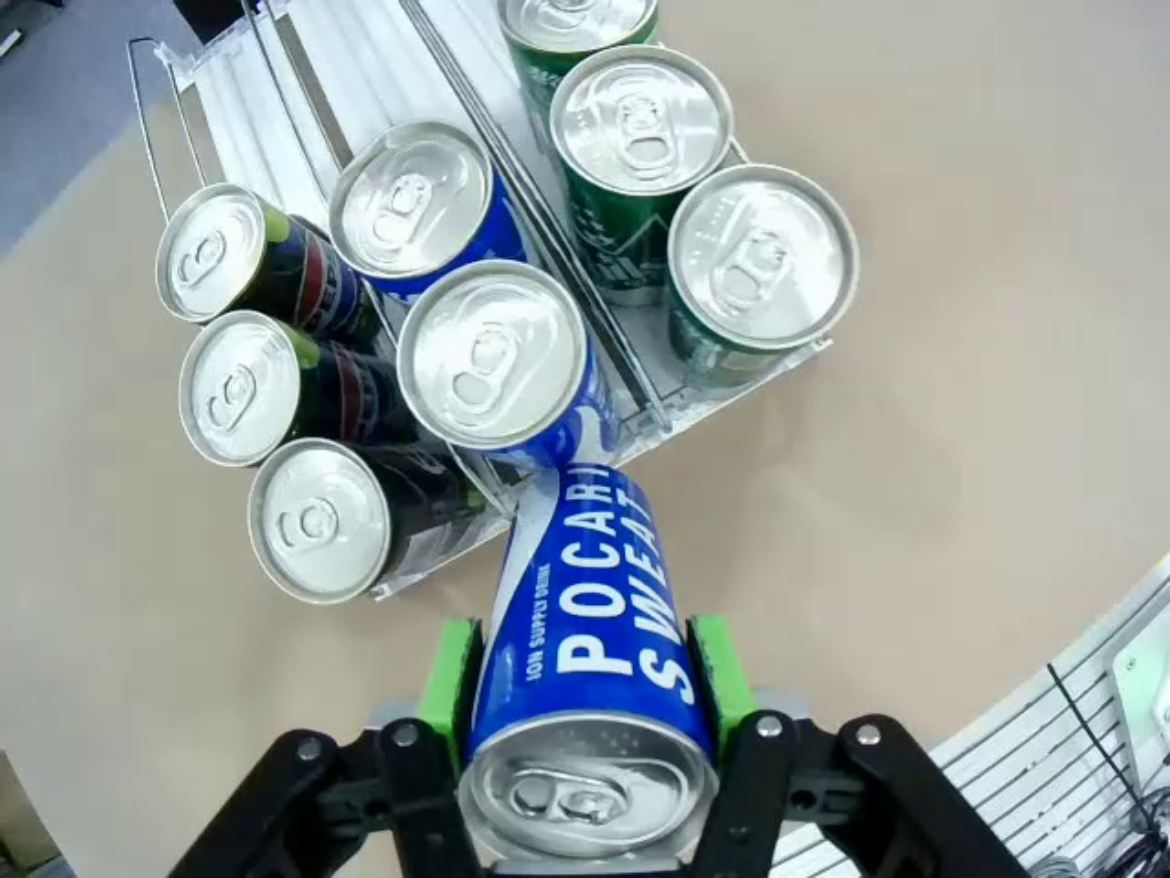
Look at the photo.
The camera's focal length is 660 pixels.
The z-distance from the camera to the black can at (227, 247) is 0.20m.
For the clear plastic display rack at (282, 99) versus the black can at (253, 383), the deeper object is the clear plastic display rack.
